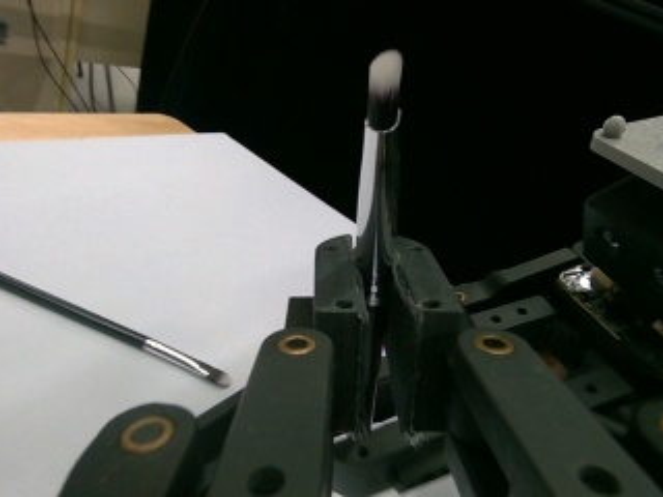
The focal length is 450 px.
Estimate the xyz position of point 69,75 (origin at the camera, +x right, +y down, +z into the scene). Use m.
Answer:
(-0.863, -0.570, 1.454)

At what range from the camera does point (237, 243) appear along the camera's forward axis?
0.394 m

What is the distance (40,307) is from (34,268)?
0.118ft

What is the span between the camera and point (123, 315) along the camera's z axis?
0.276 m

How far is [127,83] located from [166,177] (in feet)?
5.556

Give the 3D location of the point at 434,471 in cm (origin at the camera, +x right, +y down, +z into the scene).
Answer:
(2.9, 6.4, 12.9)

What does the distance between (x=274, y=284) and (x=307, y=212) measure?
0.154 m

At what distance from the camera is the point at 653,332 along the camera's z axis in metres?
0.137

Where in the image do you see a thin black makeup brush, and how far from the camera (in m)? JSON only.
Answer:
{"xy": [380, 156], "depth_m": 0.083}

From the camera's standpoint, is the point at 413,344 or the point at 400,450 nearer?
the point at 413,344

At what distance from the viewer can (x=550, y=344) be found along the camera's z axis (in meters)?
0.156

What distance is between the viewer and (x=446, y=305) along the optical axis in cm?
7.9

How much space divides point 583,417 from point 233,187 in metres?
0.453

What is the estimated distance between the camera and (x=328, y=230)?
48.5 cm

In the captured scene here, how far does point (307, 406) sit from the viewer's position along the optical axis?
0.191 ft

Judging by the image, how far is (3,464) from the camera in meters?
0.185

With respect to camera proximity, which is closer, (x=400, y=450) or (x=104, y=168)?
(x=400, y=450)

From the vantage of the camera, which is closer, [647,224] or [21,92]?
[647,224]
